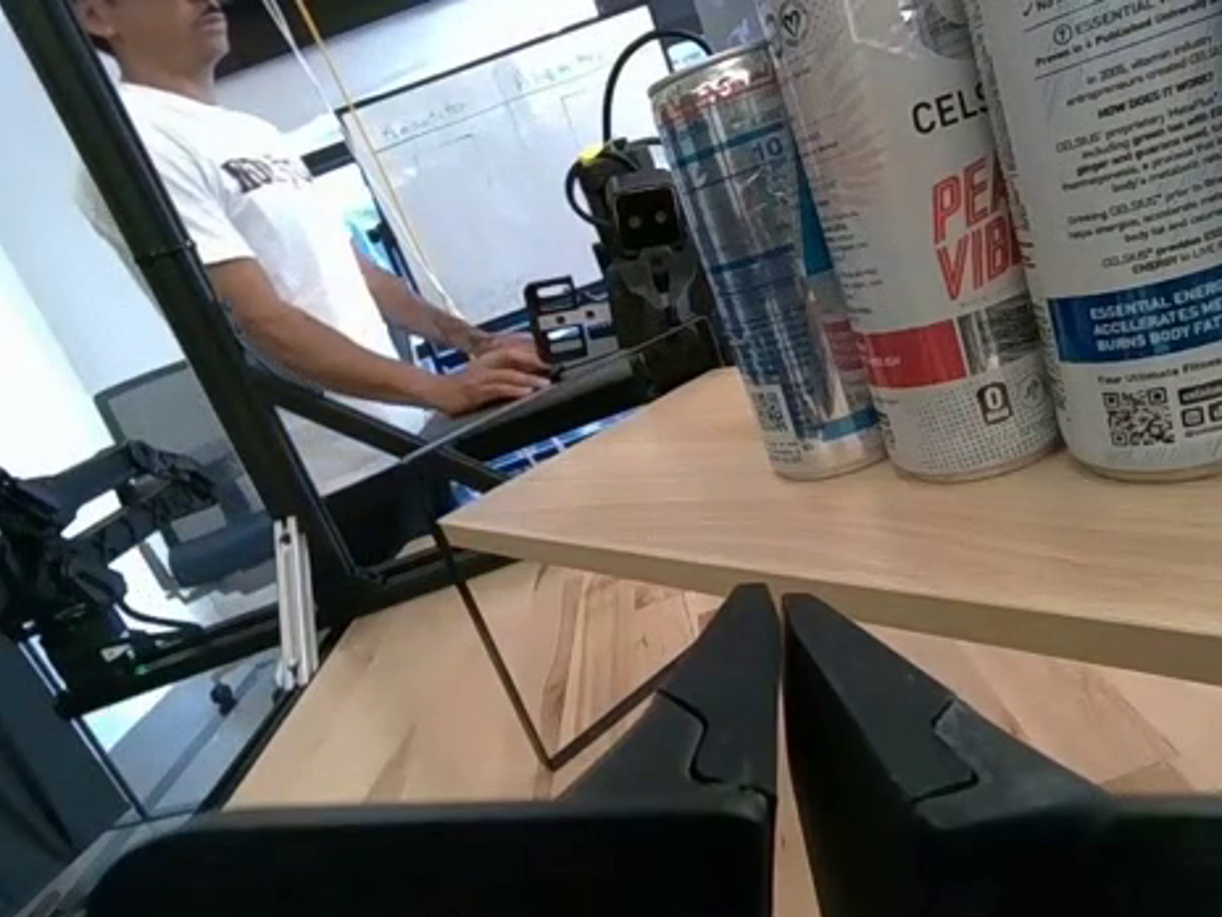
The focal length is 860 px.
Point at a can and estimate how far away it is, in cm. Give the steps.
Location: (717, 106)
Edges: (704, 62), (832, 474)
Apparent size = sqrt((832 - 704)**2 + (474 - 62)**2) = 431 px
Physical size ~ 13.3 cm
Distance from the camera = focal length * physical size / apparent size = 860 * 13.3 / 431 = 26.5 cm
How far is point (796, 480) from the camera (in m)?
0.296
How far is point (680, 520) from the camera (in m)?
0.299
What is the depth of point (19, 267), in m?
3.027
